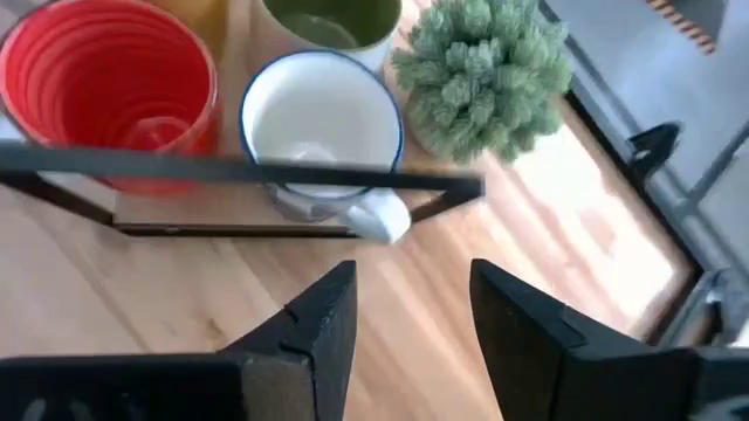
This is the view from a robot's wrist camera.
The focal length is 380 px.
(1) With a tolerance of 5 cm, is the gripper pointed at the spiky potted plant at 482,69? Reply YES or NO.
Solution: NO.
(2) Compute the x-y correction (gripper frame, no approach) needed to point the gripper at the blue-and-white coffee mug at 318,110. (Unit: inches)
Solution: Left 1.8 in, then up 1.3 in.
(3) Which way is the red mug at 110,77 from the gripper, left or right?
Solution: Left.
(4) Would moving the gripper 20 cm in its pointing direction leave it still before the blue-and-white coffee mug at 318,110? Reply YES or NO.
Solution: NO.
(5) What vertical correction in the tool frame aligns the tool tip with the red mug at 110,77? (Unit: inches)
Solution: Up 2.0 in.
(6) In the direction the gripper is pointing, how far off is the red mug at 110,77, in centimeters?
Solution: 12.6 cm.
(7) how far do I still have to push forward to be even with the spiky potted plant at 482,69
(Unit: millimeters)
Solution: 194 mm.
